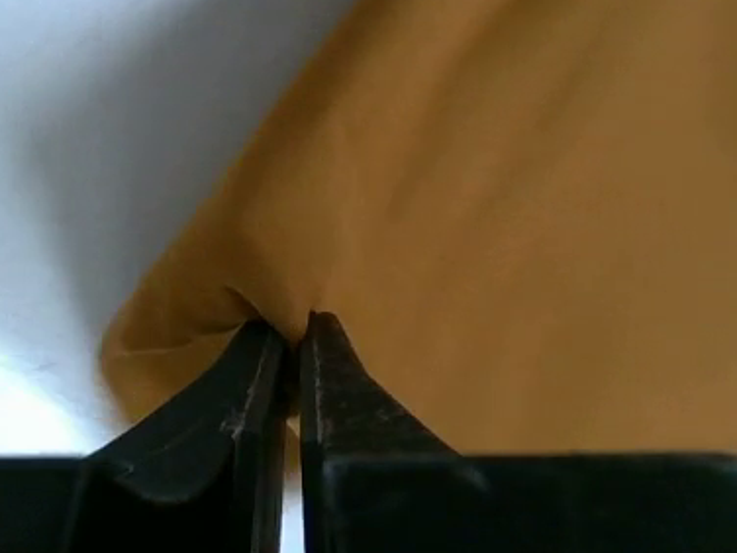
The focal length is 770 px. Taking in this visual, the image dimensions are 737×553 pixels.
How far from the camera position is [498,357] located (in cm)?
26.0

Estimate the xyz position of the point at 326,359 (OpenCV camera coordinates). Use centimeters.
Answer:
(-0.6, 1.2, 11.2)

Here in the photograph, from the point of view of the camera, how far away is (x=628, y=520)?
33 millimetres

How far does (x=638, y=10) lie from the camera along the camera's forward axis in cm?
24.1

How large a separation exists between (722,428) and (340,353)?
292 mm

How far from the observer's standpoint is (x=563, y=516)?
33 mm

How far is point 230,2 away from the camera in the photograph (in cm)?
18.0

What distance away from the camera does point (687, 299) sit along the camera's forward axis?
0.309 m

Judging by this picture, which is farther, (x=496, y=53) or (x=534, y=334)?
(x=534, y=334)

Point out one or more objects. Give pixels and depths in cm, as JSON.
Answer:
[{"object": "trousers", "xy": [638, 150], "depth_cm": 26.5}]

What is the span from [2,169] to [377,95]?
90mm

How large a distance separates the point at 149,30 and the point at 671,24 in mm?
171

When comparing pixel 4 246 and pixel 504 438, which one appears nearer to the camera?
pixel 4 246

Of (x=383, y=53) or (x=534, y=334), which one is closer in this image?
(x=383, y=53)

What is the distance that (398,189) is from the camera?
21.0cm

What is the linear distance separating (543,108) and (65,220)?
0.143 m

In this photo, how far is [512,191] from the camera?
0.240 metres

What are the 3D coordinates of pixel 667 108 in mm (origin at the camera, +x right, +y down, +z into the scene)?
(102, -58, 266)
